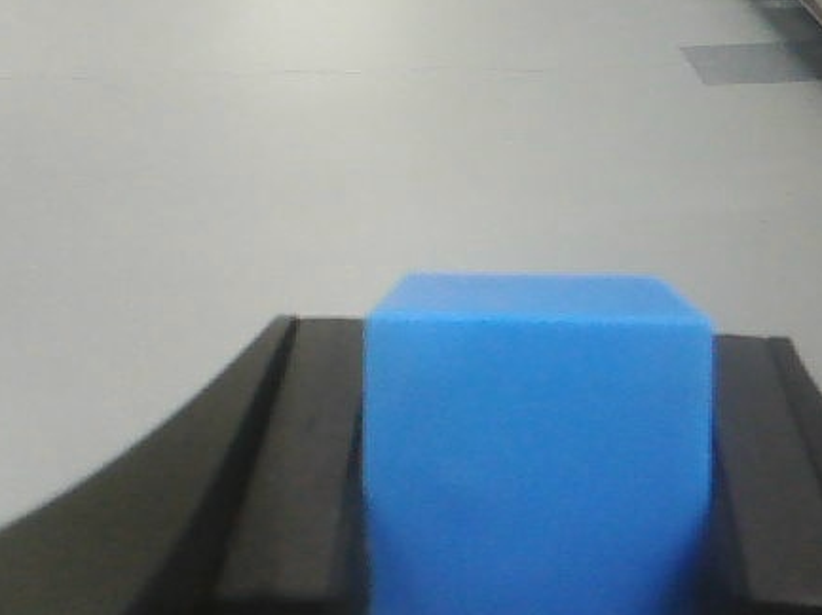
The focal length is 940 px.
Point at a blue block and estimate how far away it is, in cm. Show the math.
Pixel: (538, 407)
Opposite edges: (365, 465), (710, 465)
Apparent size = 710 - 365 = 345 px
Actual size ~ 3.7 cm
Depth = focal length * actual size / apparent size = 940 * 3.7 / 345 = 10.1 cm
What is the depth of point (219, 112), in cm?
156.6
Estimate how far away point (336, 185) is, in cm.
149.0
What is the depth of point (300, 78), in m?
1.665
